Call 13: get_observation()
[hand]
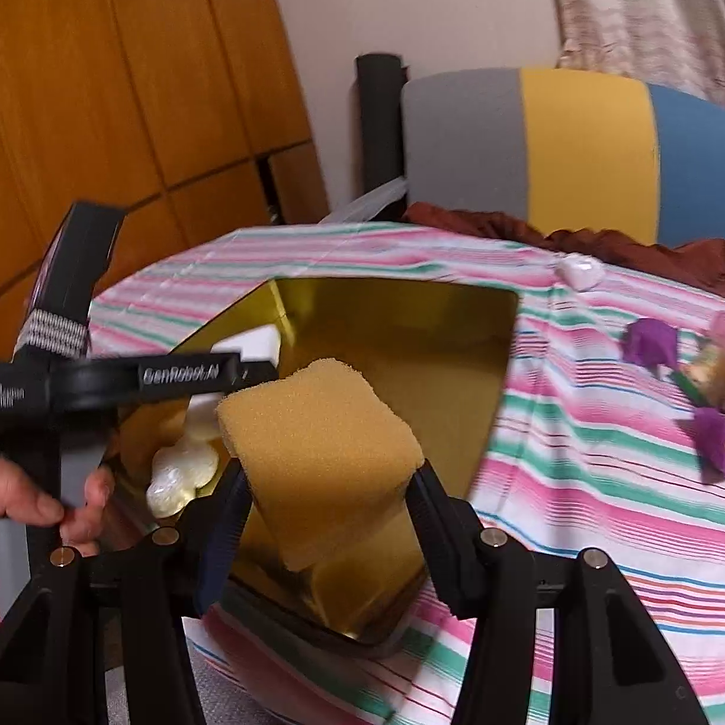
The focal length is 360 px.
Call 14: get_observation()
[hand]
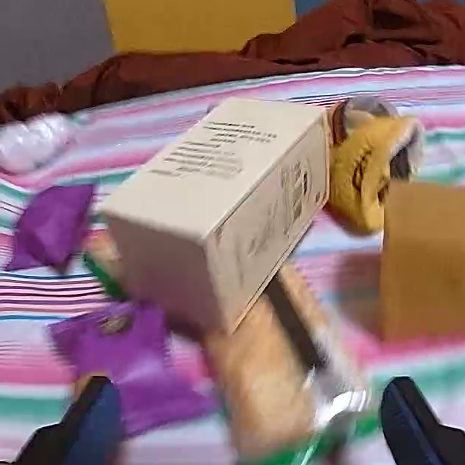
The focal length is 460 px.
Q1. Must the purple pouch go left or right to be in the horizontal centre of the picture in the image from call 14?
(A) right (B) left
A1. A

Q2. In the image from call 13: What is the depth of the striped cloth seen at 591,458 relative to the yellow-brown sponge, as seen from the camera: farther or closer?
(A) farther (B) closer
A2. A

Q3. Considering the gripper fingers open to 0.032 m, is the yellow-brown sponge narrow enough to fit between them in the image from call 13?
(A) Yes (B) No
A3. B

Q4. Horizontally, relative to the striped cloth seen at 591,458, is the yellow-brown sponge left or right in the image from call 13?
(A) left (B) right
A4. A

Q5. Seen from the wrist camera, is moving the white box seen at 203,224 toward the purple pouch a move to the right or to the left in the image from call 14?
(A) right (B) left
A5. B

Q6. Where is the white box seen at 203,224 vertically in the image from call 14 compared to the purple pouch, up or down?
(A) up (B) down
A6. A

